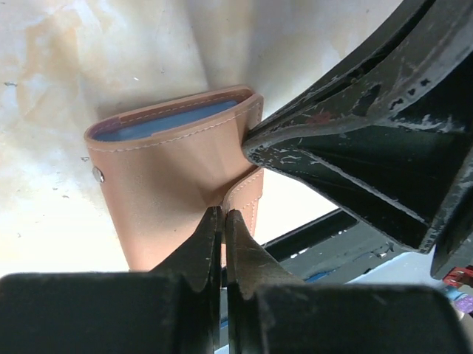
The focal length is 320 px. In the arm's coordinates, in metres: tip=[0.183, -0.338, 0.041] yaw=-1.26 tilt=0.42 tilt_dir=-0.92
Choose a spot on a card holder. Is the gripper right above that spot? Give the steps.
Card holder: pixel (173, 169)
Spot straight below the gripper: (202, 179)
Error right in the image ≈ -0.019 m
Error up in the image ≈ 0.031 m
Image right, in the arm's axes = (cos(yaw), sin(yaw)) = (cos(-1.26), sin(-1.26)) = (0.306, -0.952)
Image up, in the arm's axes = (-sin(yaw), cos(yaw)) = (0.952, 0.306)
Move = error right × image right + error up × image up = -0.019 × (0.306, -0.952) + 0.031 × (0.952, 0.306) = (0.024, 0.028) m
Goal = tip + move = (0.183, -0.338) + (0.024, 0.028) = (0.207, -0.310) m
Distance to move = √(0.024² + 0.028²) = 0.037 m
Lined up (within 0.02 m)? 0.037 ≥ 0.02, so no
